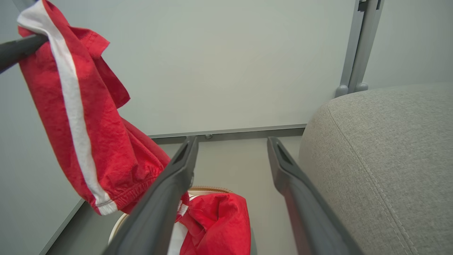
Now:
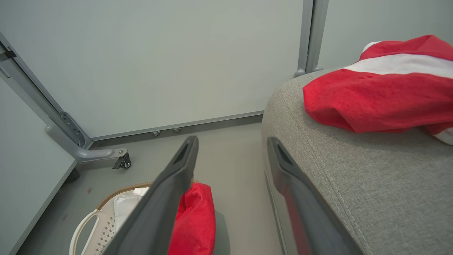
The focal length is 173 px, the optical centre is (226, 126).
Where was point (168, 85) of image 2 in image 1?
[206, 93]
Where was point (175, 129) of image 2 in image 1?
[207, 136]
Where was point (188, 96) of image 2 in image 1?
[224, 105]
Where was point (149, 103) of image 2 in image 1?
[186, 108]
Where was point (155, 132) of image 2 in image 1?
[187, 137]
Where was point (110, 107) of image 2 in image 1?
[150, 110]
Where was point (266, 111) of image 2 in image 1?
[309, 127]
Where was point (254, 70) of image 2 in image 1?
[293, 83]
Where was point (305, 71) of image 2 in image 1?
[348, 87]
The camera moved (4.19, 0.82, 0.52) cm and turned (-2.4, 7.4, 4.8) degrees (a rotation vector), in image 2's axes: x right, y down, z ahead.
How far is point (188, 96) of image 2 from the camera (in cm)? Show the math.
Match in image 1: (224, 105)
Lens distortion: small
With the camera's turn undone = (224, 105) rotated by (2.4, -7.4, -4.8) degrees = (199, 99)
Shift in x = 199 - 188 = 11 px
Pixels from centre = 199 - 226 = -27 px
Depth = (focal length · move right - pixels from centre · move ahead) / shift = (173 · 4.19 - (-27) · 0.52) / 11 = (724.87 - (-14.04)) / 11 = 738.91 / 11 = 67.2 cm
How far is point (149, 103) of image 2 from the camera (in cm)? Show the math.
Match in image 1: (186, 108)
Lens distortion: small
With the camera's turn undone = (186, 108) rotated by (2.4, -7.4, -4.8) degrees = (160, 104)
Shift in x = 160 - 149 = 11 px
Pixels from centre = 160 - 226 = -66 px
Depth = (focal length · move right - pixels from centre · move ahead) / shift = (173 · 4.19 - (-66) · 0.52) / 11 = (724.87 - (-34.32)) / 11 = 759.19 / 11 = 69.0 cm
